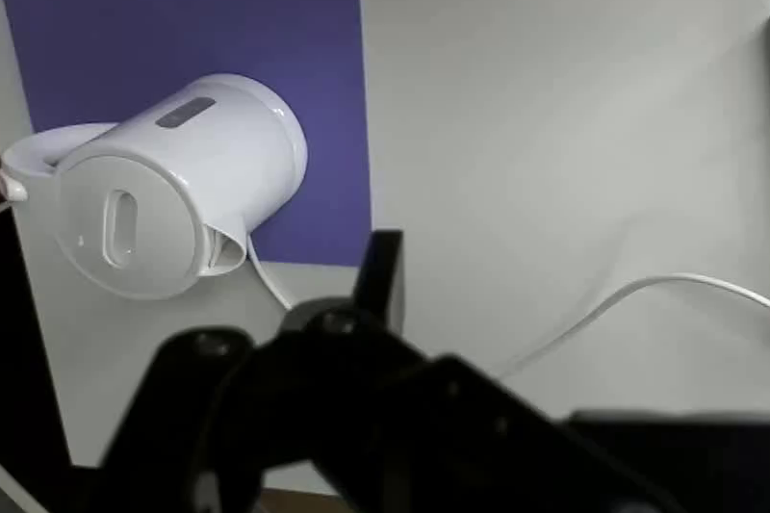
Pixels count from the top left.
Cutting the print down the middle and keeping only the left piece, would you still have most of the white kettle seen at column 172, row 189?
yes
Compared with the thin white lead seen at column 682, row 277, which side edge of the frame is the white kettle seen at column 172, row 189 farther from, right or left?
right
